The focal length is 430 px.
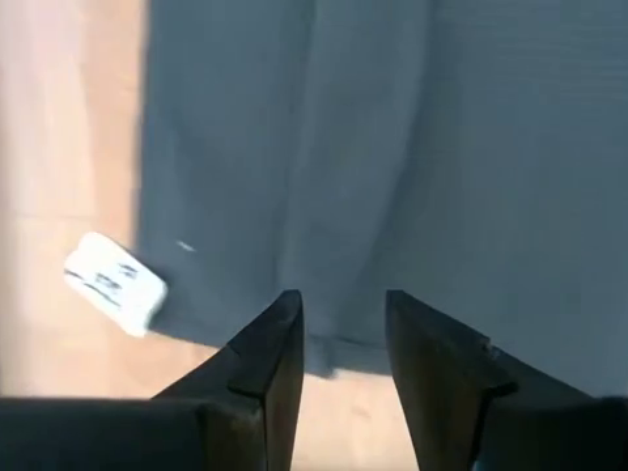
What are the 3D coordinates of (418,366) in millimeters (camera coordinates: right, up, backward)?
(22, -28, -89)

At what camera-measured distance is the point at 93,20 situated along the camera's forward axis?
194 mm

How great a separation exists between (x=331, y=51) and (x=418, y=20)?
0.039 metres

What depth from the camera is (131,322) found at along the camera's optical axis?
21.9 centimetres

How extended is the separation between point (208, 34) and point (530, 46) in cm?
14.1

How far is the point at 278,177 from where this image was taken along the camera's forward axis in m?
0.200

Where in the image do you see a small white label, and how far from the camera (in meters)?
(115, 278), 0.216 meters

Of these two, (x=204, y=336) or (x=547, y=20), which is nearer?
(x=547, y=20)

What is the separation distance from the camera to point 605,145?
18.5 centimetres

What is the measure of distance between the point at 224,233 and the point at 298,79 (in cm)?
8.0

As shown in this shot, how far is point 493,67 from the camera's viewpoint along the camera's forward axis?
184 mm

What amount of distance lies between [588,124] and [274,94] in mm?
139

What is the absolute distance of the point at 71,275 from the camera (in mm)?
217

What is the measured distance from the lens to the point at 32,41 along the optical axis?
19.8 cm

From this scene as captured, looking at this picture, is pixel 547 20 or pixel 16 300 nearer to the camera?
pixel 547 20

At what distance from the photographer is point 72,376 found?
0.228m

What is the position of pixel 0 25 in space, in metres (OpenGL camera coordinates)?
(-0.148, 0.099, -0.198)
